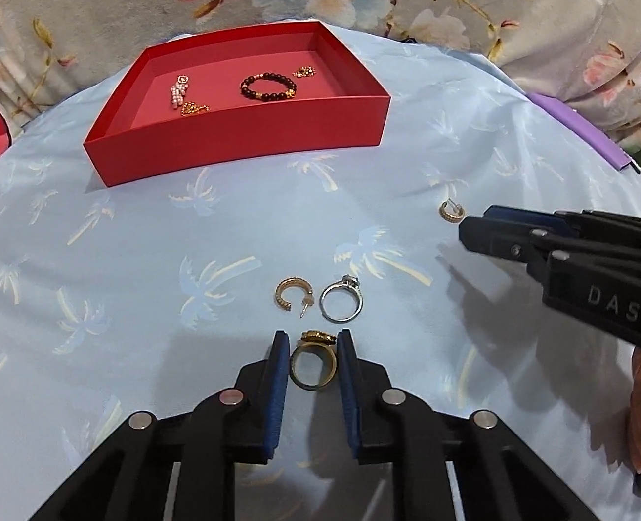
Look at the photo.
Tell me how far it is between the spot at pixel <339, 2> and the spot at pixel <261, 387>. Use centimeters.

52.1

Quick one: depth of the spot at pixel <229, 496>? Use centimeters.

4.6

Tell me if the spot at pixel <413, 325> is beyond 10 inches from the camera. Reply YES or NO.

NO

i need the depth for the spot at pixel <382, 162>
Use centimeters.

22.8

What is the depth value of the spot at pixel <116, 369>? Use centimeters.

11.3

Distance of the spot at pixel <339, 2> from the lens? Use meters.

0.351

